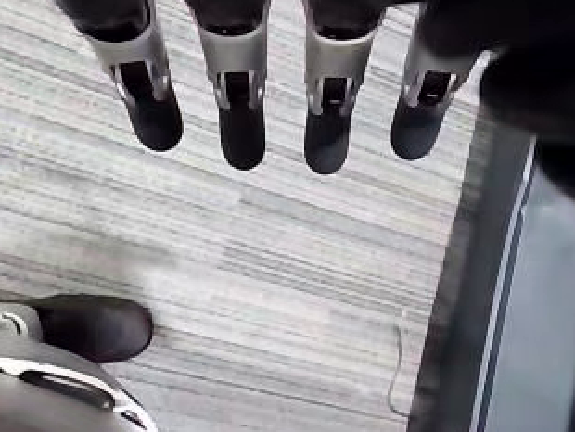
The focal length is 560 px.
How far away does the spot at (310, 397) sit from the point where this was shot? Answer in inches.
Approx. 23.5 in
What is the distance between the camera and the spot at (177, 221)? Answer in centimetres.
Approx. 59.0 cm
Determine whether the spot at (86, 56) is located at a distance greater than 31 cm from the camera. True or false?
True
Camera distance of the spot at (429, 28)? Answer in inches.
Approx. 3.1 in
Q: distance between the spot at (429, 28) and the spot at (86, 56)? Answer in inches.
Approx. 22.5 in
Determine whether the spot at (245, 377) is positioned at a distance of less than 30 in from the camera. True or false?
True
